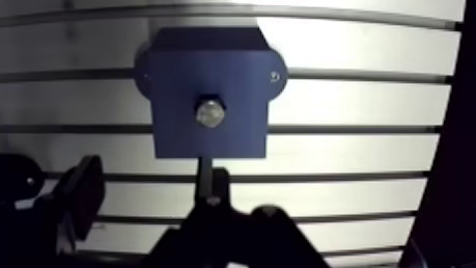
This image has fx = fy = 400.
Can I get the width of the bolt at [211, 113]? 1.7 cm
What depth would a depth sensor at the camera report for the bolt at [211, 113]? 23.8 cm
